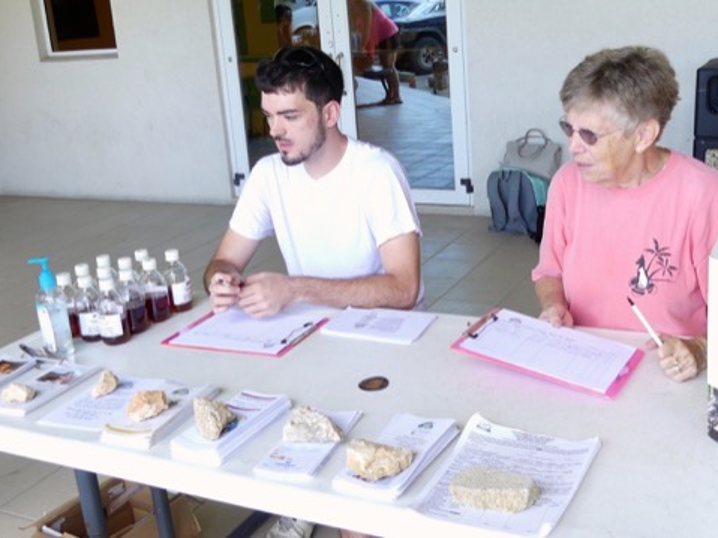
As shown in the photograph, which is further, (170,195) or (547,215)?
(170,195)

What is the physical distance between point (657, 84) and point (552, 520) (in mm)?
1049

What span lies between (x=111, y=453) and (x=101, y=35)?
20.8ft

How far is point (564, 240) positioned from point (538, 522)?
43.0 inches

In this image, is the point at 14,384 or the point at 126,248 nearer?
the point at 14,384

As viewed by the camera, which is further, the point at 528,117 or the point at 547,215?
the point at 528,117

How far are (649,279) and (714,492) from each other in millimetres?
827

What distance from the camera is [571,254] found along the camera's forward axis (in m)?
2.19

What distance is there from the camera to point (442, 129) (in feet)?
19.9

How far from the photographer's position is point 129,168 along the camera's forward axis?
7.29m

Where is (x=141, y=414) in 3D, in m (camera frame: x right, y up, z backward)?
(-0.39, -0.26, -1.67)

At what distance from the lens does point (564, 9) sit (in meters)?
5.31

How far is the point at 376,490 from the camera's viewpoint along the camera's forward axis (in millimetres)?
1367

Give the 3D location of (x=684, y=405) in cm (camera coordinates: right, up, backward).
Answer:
(55, -23, -159)

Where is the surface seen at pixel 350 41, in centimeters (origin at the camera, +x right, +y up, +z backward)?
(-6, 149, -616)

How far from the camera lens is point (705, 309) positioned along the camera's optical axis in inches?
82.0

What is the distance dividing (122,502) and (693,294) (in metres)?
1.48

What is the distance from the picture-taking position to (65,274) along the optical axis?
2062 millimetres

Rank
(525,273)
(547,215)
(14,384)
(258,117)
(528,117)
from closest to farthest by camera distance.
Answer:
(14,384) → (547,215) → (525,273) → (528,117) → (258,117)

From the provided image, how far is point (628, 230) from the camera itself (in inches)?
82.0

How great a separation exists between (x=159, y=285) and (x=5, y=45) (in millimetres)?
6198

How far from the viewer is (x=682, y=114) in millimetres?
5169

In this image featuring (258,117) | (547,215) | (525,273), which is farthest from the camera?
(258,117)
